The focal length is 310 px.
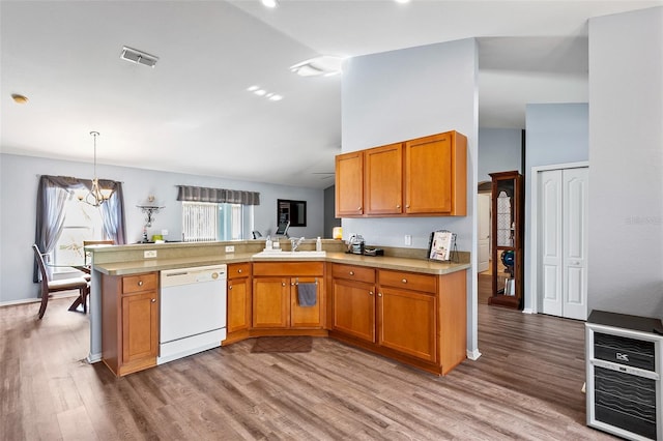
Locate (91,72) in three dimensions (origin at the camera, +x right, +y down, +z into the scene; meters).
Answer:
(-2.59, -1.59, 3.37)

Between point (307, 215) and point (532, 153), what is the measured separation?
6788 mm

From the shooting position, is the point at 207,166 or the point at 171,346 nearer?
the point at 171,346

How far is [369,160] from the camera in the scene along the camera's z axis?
11.3 ft

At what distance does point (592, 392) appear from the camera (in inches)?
77.3

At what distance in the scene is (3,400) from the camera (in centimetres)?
228

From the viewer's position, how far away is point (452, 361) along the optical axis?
2.72 metres

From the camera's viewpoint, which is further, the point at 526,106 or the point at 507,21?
the point at 526,106

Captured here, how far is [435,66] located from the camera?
3225 millimetres

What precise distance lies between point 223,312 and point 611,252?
3361mm

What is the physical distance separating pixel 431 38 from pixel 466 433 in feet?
10.8

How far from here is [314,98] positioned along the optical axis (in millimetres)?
4938

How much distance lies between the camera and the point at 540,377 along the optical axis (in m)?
2.57

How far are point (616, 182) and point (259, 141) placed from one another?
5458 millimetres

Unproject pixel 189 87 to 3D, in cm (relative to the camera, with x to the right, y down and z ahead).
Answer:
(-182, -170, 399)

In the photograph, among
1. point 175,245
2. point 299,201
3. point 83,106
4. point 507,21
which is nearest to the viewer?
point 507,21

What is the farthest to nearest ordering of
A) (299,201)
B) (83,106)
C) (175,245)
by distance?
(299,201)
(83,106)
(175,245)

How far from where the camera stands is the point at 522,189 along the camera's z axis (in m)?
4.79

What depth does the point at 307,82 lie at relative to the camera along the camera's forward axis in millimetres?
4406

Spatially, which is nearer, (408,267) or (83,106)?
(408,267)

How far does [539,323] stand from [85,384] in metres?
4.87

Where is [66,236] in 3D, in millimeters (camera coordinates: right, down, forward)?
(-4838, 293, 5699)

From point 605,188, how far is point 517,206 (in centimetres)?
256
